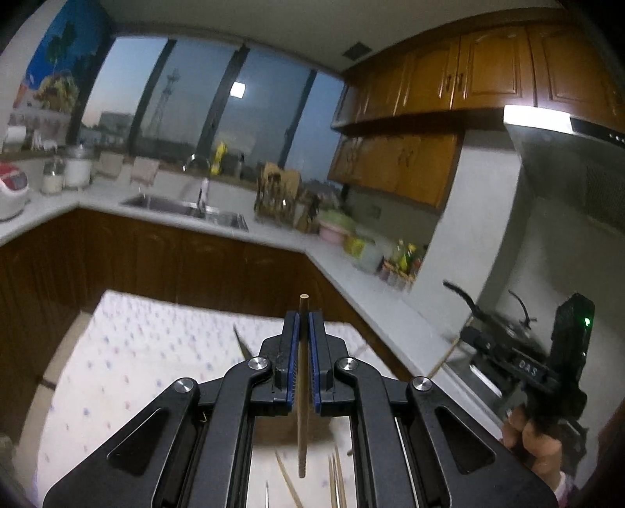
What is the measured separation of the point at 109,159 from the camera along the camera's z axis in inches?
49.53

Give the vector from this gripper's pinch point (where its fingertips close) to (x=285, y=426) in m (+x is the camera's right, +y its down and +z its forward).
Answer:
(-0.024, 0.223, 0.172)

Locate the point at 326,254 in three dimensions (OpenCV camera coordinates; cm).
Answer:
(15.1, -1.5, 142.5)

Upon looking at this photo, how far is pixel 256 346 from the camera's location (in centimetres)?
55.9

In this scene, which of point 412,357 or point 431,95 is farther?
point 431,95

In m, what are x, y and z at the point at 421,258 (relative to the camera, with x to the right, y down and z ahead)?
(0.669, 0.005, 1.227)

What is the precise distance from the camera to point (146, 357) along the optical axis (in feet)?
1.267

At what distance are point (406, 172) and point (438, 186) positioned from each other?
247 mm

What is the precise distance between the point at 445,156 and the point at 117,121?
228.9 centimetres

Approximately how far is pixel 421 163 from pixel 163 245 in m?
1.402

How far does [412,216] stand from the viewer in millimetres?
1384

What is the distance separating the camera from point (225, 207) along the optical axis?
5.549 ft

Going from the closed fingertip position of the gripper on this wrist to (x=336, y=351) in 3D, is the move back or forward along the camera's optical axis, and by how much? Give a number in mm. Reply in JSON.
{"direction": "back", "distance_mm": 41}

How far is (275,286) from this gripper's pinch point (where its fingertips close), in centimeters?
134.7

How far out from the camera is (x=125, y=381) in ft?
1.006

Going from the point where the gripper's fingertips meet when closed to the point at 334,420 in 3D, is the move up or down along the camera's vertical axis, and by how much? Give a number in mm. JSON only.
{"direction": "down", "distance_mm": 292}

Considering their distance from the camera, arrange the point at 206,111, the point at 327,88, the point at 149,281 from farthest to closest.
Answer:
the point at 327,88, the point at 206,111, the point at 149,281

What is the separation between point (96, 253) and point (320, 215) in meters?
1.602

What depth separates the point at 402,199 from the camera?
1.240 meters

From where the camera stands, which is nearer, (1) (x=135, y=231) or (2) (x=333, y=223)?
(1) (x=135, y=231)

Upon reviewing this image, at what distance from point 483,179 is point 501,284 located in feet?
1.420

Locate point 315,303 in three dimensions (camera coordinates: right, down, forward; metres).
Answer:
(0.073, 0.231, 1.188)

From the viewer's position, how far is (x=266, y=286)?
144.1 cm

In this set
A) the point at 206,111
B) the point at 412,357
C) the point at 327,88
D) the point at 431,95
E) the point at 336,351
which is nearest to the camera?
the point at 336,351

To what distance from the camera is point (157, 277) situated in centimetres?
120.6

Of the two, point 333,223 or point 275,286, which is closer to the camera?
point 275,286

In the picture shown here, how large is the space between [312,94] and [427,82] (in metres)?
1.196
